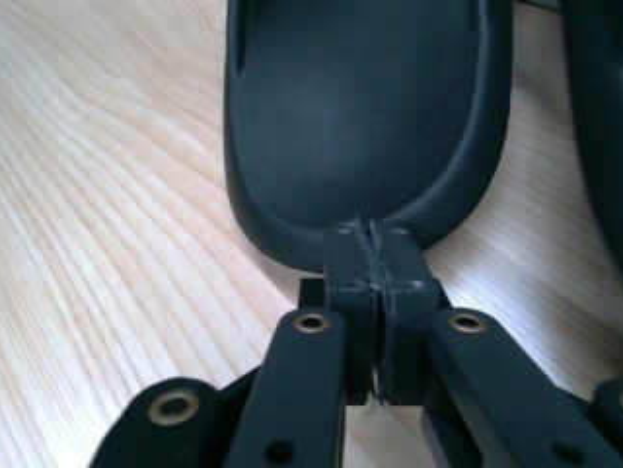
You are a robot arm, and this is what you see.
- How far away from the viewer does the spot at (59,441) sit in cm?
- Approximately 13.3cm.
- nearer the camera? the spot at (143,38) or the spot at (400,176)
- The spot at (400,176) is the nearer one.
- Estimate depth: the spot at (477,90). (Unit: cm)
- Roughly 10.2cm from the viewpoint.
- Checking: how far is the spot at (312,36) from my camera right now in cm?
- 15.6cm or so.
